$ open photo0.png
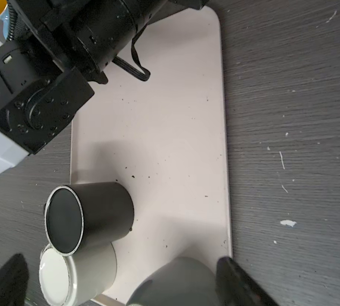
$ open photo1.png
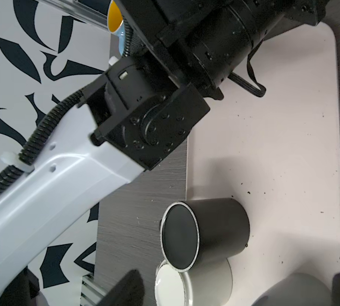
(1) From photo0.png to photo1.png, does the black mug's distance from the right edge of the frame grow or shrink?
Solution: shrink
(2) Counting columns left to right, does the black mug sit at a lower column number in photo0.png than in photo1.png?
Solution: yes
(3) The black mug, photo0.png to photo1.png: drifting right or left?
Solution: right
